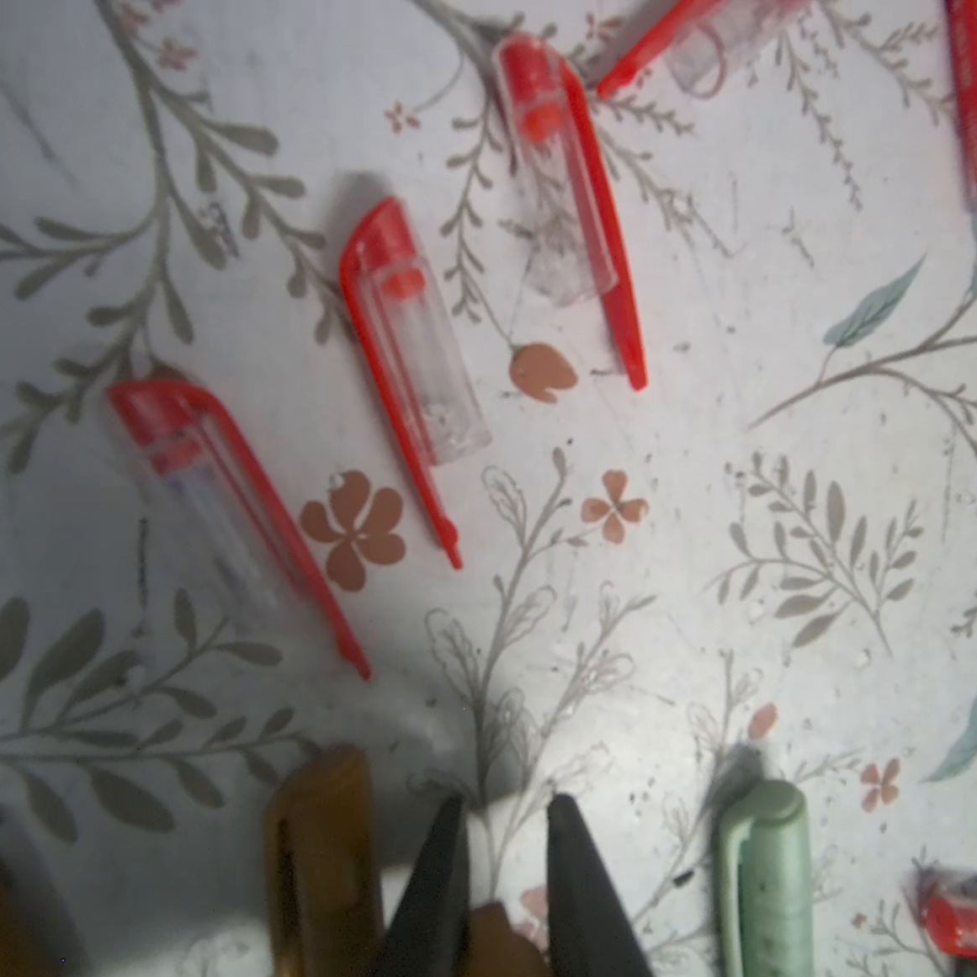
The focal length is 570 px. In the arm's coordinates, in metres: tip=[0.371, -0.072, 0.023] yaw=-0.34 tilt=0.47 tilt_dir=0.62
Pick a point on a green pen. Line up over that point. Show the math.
Green pen: pixel (765, 850)
Going straight down, the gripper lands at: (492, 798)
Gap right in the image ≈ 0.053 m
Gap up in the image ≈ -0.014 m
Image right, in the arm's axes = (cos(yaw), sin(yaw)) = (cos(-0.34), sin(-0.34)) = (0.943, -0.333)
Image up, in the arm's axes = (-sin(yaw), cos(yaw)) = (0.333, 0.943)
Move = gap right × image right + gap up × image up = 0.053 × (0.943, -0.333) + (-0.014) × (0.333, 0.943) = (0.045, -0.031) m
New position = tip + move = (0.371, -0.072) + (0.045, -0.031) = (0.416, -0.103) m
Distance to move = √(0.045² + (-0.031)²) = 0.055 m
Already lined up (within 0.02 m)? 0.055 ≥ 0.02, so no
